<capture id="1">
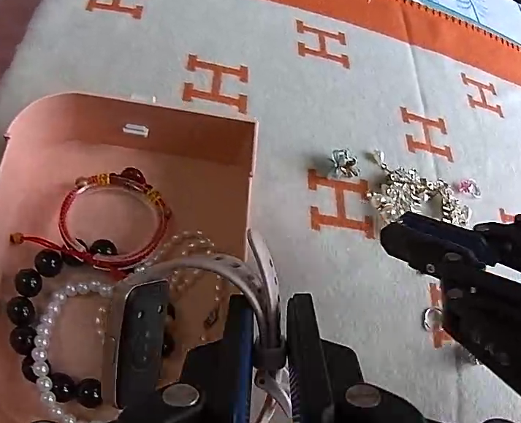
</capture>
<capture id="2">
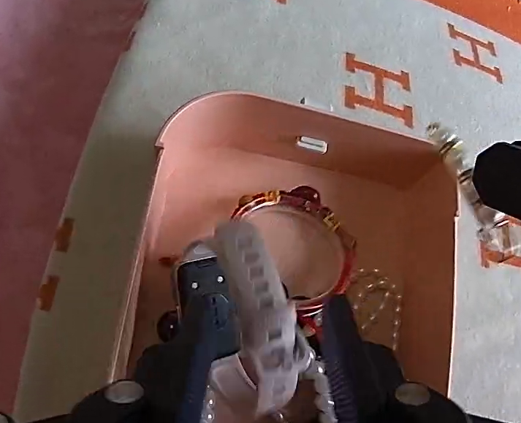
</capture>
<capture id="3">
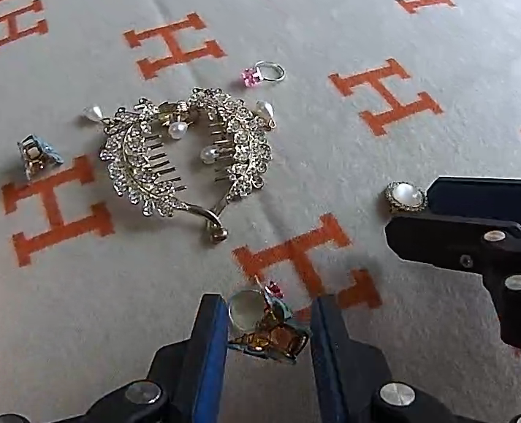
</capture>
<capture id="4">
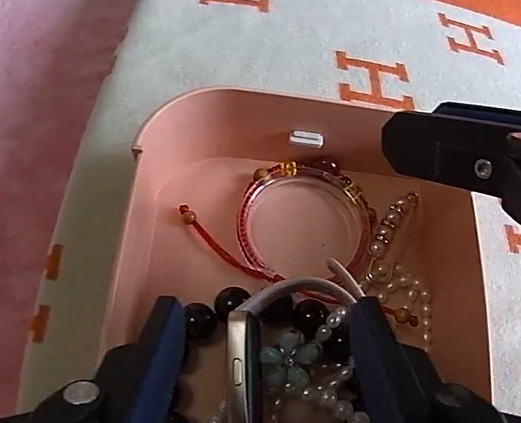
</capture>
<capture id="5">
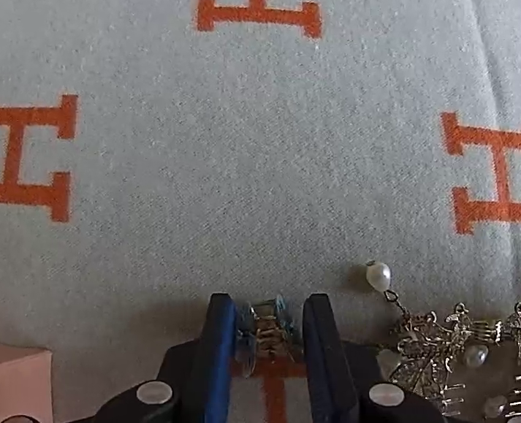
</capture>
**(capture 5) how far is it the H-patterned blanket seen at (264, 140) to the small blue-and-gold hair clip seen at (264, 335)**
6.1 cm

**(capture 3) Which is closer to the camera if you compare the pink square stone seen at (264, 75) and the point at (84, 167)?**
the point at (84, 167)

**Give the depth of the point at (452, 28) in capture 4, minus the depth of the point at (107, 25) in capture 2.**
-10.4 cm

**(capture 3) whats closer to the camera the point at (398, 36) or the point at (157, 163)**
the point at (157, 163)

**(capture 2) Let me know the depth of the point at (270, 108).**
18.8 cm

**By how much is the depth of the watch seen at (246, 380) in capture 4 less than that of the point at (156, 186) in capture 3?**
4.3 cm

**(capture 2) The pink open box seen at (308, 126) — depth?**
19.5 cm

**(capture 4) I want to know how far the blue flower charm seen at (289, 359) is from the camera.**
15.2 cm

